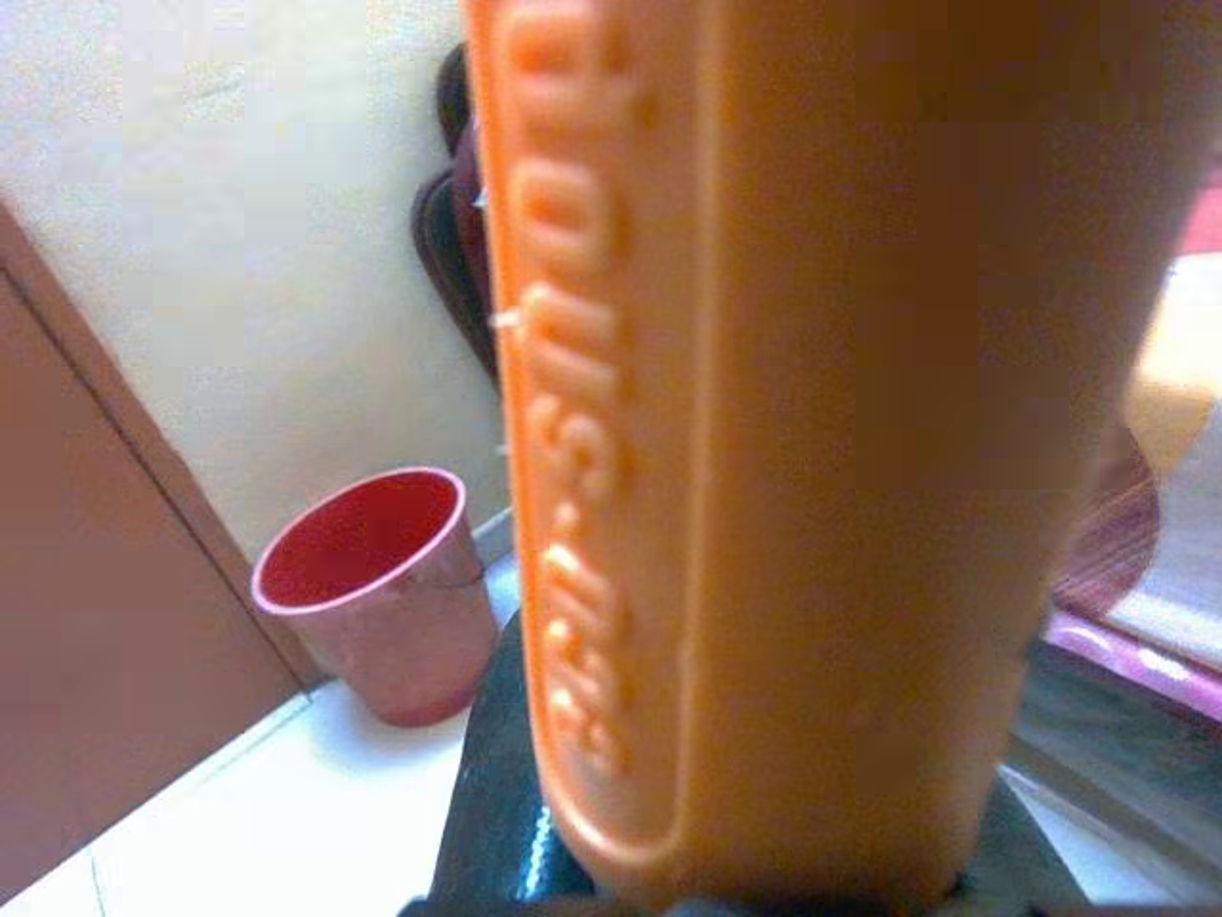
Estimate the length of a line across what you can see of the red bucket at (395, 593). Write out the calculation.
Real size ≈ 26.6 cm
Edges: (328, 667), (464, 520)
Size in the image = √((464 - 328)² + (667 - 520)²) = 200 px
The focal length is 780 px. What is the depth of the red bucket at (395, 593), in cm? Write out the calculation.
Distance from the camera = focal length · real size / size in the image = 780 · 26.6 / 200 = 103.7 cm
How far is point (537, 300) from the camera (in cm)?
5.5
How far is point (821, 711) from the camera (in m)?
0.058
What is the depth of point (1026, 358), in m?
0.048
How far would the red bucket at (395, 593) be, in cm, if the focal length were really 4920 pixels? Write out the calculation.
Distance from the camera = focal length · real size / size in the image = 4920 · 26.6 / 200 = 654.4 cm
